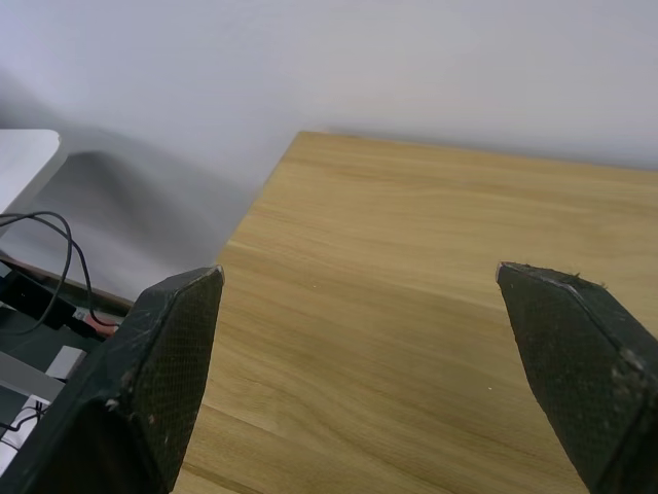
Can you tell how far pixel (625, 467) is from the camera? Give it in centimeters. 6
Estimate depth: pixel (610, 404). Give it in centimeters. 6
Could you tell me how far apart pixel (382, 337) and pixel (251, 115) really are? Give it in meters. 0.20
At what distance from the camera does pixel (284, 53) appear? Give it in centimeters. 26
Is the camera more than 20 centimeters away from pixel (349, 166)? Yep
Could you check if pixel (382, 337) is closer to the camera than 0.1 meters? Nope
